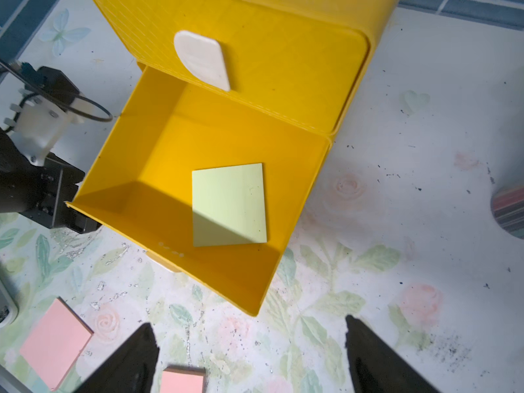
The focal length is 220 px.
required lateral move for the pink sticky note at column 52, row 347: left
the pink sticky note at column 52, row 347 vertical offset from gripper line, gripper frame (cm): down 20.7
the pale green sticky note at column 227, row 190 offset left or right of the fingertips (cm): left 2.0
